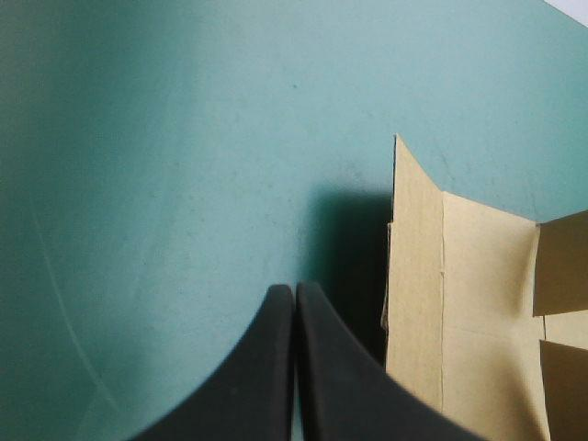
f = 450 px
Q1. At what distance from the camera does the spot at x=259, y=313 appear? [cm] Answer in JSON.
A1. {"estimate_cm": 9.9}

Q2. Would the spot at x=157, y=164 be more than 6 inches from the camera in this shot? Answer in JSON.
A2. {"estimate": true}

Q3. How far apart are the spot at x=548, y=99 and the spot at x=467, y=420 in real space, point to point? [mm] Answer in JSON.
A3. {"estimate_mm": 330}

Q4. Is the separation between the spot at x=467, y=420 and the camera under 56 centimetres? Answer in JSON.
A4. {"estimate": true}

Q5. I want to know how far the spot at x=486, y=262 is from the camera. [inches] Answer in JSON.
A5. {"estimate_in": 14.4}

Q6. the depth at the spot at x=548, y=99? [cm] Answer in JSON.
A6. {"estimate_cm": 47.0}

